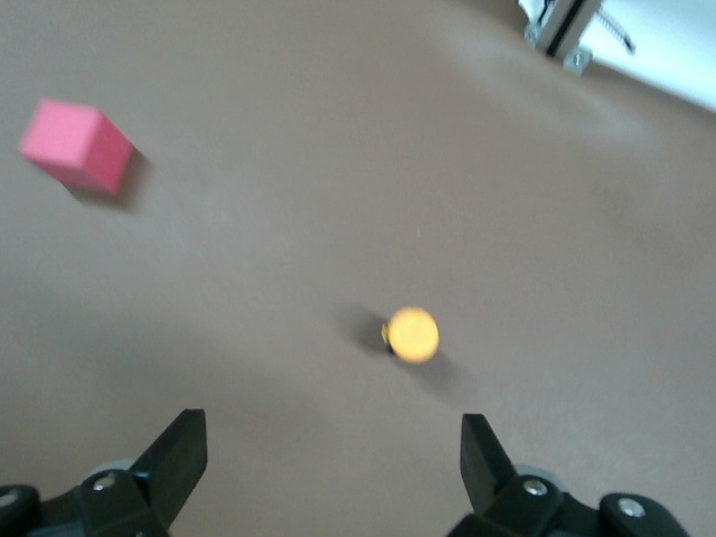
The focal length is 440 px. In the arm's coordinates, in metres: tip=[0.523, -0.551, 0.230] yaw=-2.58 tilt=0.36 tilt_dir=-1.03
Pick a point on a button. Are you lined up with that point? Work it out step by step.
Button: pixel (413, 335)
Where the gripper would land: (350, 413)
Offset right in the picture ~ 0.052 m
Offset up in the picture ~ 0.060 m
Picture right, in the arm's axes = (cos(yaw), sin(yaw)) = (cos(-2.58), sin(-2.58)) = (-0.846, -0.533)
Picture up, in the arm's axes = (-sin(yaw), cos(yaw)) = (0.533, -0.846)
Move = offset right * picture right + offset up * picture up = 0.052 * (-0.846, -0.533) + 0.060 * (0.533, -0.846) = (-0.012, -0.078) m
New position = tip + move = (0.523, -0.551) + (-0.012, -0.078) = (0.511, -0.629) m
Length of the move = sqrt((-0.012)**2 + (-0.078)**2) = 0.079 m
Lined up (within 0.02 m)? 0.079 >= 0.02, so no
